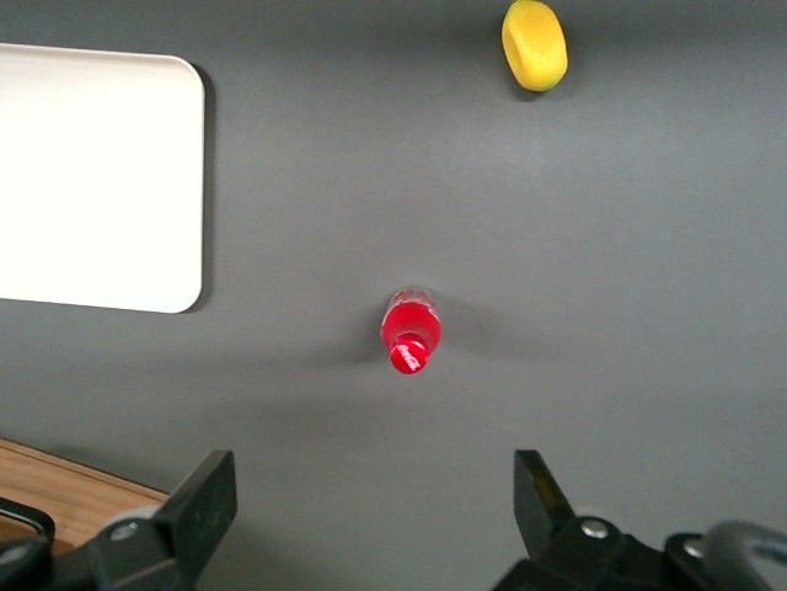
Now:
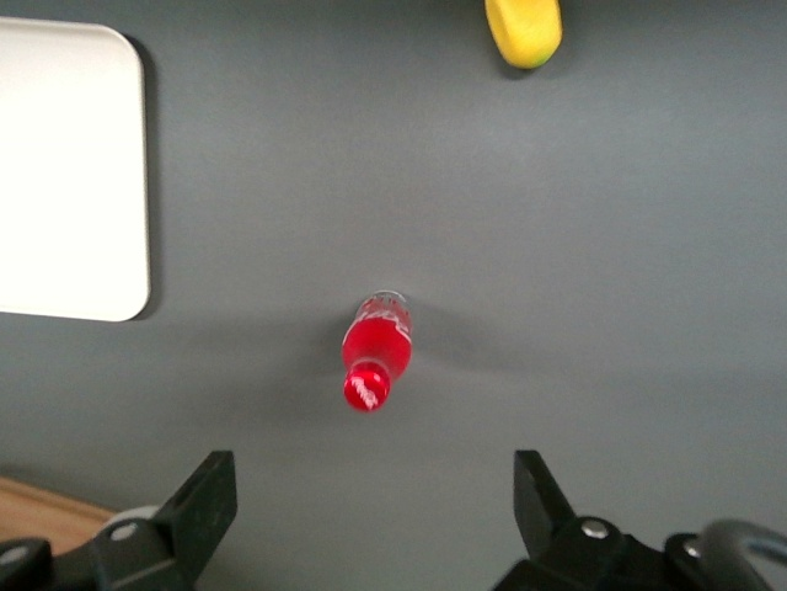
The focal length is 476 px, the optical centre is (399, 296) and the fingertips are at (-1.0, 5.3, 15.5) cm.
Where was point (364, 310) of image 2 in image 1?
[398, 299]
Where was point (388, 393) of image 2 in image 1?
[427, 362]
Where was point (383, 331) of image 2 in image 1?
[419, 312]
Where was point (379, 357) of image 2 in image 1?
[418, 331]
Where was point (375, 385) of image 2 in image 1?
[417, 353]
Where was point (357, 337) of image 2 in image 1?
[397, 316]
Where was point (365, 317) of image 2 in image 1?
[401, 302]
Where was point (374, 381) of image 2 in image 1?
[417, 348]
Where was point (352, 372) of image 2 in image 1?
[397, 341]
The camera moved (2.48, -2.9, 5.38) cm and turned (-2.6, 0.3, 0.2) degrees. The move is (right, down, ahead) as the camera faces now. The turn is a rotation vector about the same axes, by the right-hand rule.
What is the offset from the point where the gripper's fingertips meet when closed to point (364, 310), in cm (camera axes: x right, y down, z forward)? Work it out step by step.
In image 1: (398, 299)
Lens distortion: small
Without the rotation = (398, 299) rotated by (2.6, -0.3, -0.2) degrees = (395, 277)
Shift in y = 277 − 310 = -33 px
Pixels from centre = 277 − 296 = -19 px
Depth = (focal length × move down − pixels from centre × move ahead) / shift = (476 × (-2.9) − (-19) × 5.38) / (-33) = (-1380.4 − (-102.22)) / (-33) = -1278.18 / (-33) = 38.7 cm
Right of the camera = (x − centre x) × depth / focal length = (364 − 399) × 38.7 / 476 = -2.8 cm
Down from the camera = (y − centre y) × depth / focal length = (310 − 296) × 38.7 / 476 = 1.1 cm
From the fingertips = (right, down, depth) − fingertips = (-2.8, 1.1, 38.7) − (-1.0, 5.3, 15.5) = (-1.8, -4.2, 23.2) cm
Between the fingers? no
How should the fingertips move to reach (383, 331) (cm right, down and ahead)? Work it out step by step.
In image 1: (419, 312)
Lens distortion: small
Without the rotation = (419, 312) rotated by (2.6, -0.3, -0.2) degrees = (417, 290)
Shift in y = 290 − 331 = -41 px
Pixels from centre = 290 − 296 = -6 px
Depth = (focal length × move down − pixels from centre × move ahead) / shift = (476 × (-2.9) − (-6) × 5.38) / (-41) = (-1380.4 − (-32.28)) / (-41) = -1348.12 / (-41) = 32.9 cm
Right of the camera = (x − centre x) × depth / focal length = (383 − 399) × 32.9 / 476 = -1.1 cm
Down from the camera = (y − centre y) × depth / focal length = (331 − 296) × 32.9 / 476 = 2.4 cm
From the fingertips = (right, down, depth) − fingertips = (-1.1, 2.4, 32.9) − (-1.0, 5.3, 15.5) = (-0.1, -2.9, 17.4) cm
Between the fingers? no
